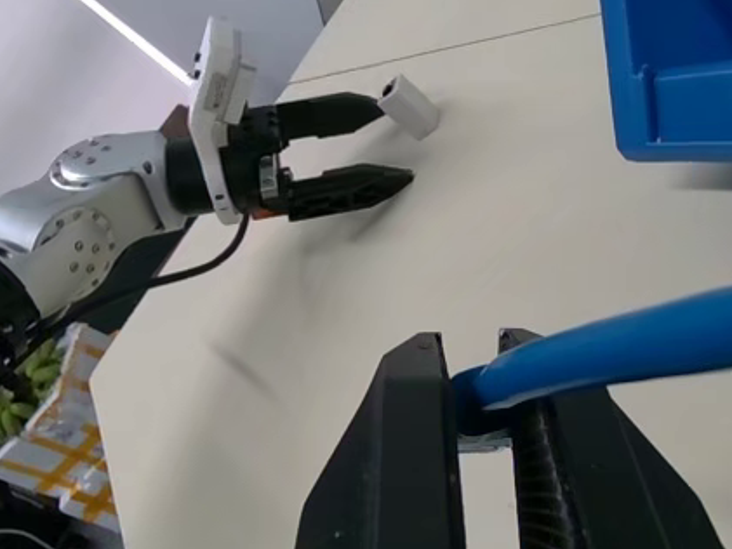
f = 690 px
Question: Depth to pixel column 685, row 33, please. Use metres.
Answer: 0.198 metres

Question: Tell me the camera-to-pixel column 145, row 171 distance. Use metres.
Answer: 0.385 metres

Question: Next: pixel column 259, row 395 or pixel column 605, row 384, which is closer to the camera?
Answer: pixel column 605, row 384

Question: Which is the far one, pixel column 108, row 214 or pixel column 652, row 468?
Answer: pixel column 108, row 214

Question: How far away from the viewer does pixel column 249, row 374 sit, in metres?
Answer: 0.421 metres

